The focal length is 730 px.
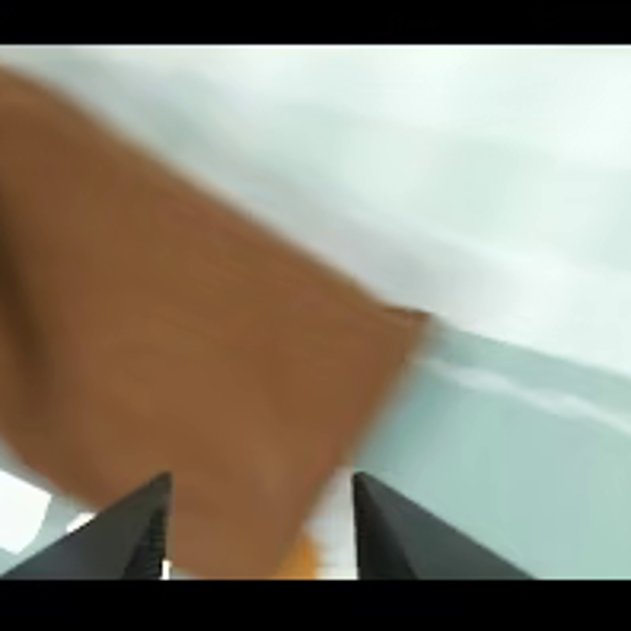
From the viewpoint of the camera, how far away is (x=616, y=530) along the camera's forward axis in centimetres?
31.1

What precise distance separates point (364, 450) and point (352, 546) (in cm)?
4.9

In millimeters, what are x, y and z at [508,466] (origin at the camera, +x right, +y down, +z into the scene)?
(84, 66, 325)

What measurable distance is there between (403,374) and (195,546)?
14.1 centimetres

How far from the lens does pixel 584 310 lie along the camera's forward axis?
306 millimetres

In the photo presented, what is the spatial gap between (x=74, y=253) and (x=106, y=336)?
48 millimetres

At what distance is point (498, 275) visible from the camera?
0.317 m

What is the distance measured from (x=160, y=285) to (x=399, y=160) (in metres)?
0.136

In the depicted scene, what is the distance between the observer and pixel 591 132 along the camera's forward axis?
29.7 centimetres

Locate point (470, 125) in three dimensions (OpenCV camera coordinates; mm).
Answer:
(64, -79, 314)

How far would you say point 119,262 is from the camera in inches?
14.97

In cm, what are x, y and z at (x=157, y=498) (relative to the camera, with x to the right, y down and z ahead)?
(-3.7, 4.4, 16.9)

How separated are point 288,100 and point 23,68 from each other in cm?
16.2

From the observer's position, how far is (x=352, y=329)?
1.116ft

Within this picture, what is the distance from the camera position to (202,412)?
1.194 ft

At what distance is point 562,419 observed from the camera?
0.314m

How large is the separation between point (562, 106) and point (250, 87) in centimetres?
13.9

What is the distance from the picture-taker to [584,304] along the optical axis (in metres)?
0.306
